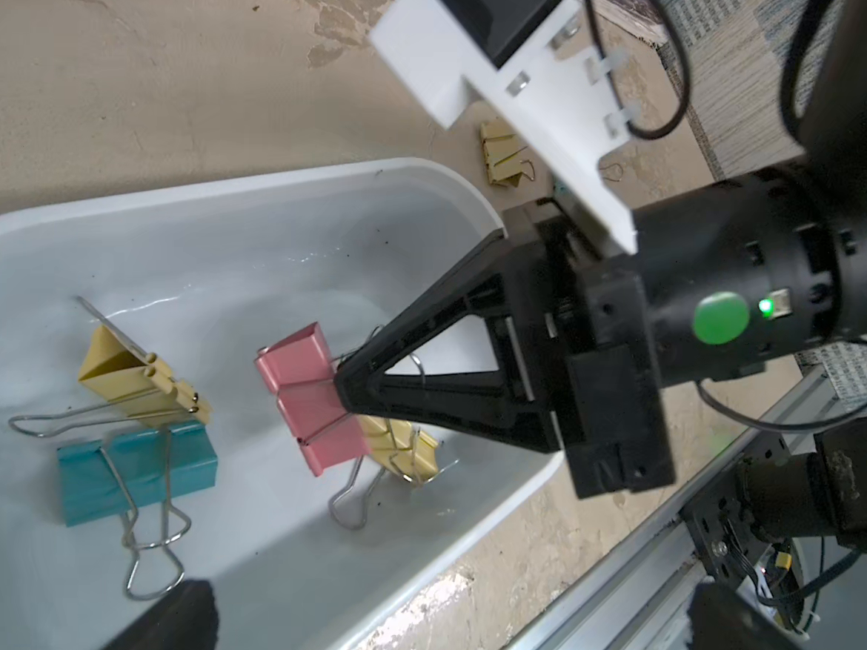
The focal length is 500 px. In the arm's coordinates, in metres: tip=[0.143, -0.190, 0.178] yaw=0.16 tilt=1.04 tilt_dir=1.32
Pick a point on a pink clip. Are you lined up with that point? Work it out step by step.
Pink clip: at (296, 362)
Where the gripper would land if lowered vertically: (259, 587)
Offset right in the image ≈ -0.016 m, ignoring height (the point only appears right of the landing spot because of the viewpoint)
Offset up in the image ≈ 0.067 m
Image right, in the arm's axes = (cos(yaw), sin(yaw)) = (cos(0.16), sin(0.16)) = (0.987, 0.159)
Image up, in the arm's axes = (-sin(yaw), cos(yaw)) = (-0.159, 0.987)
Move = offset right · image right + offset up · image up = -0.016 · (0.987, 0.159) + 0.067 · (-0.159, 0.987) = (-0.026, 0.064) m
New position = tip + move = (0.143, -0.190) + (-0.026, 0.064) = (0.117, -0.126) m
Distance to move = √((-0.026)² + 0.064²) = 0.069 m
Lined up (within 0.02 m)? 0.069 ≥ 0.02, so no
